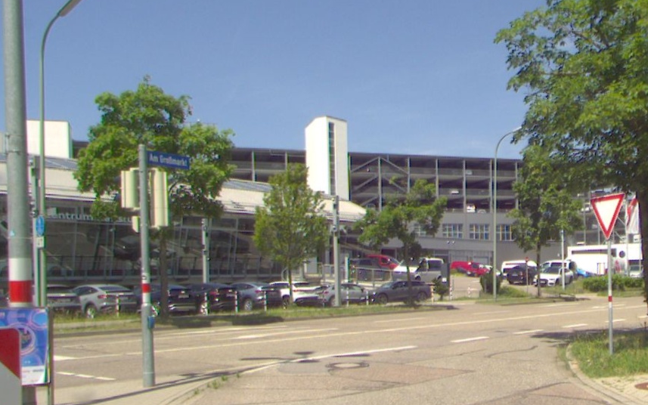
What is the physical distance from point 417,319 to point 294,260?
9.01m

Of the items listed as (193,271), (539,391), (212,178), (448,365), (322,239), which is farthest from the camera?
(193,271)

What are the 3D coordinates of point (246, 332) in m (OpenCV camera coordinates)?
(-2.27, 3.76, 22.73)

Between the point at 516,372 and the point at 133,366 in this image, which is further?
the point at 133,366

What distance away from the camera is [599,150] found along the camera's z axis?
15.5 metres

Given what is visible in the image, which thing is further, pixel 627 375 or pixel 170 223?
pixel 170 223

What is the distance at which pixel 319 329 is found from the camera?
926 inches

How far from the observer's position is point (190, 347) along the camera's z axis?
1871cm

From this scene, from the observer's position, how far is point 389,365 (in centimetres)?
1329

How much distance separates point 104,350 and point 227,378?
22.6 feet

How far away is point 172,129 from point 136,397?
1752cm

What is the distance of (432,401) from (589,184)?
813 cm

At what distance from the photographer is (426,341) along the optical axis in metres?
18.9

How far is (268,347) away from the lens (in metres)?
18.1

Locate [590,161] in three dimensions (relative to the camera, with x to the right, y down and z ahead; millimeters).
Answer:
(6056, -952, 16351)

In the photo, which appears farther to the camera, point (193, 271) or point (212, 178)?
point (193, 271)

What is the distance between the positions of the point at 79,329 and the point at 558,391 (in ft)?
57.8

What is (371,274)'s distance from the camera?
52457 mm

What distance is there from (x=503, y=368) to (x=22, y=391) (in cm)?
1036

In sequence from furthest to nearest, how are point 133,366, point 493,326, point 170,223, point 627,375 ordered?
point 493,326
point 133,366
point 170,223
point 627,375

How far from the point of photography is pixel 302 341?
19229mm

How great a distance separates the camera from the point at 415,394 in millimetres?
10099

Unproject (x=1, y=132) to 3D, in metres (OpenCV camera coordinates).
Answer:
(-3.62, -0.73, 9.47)
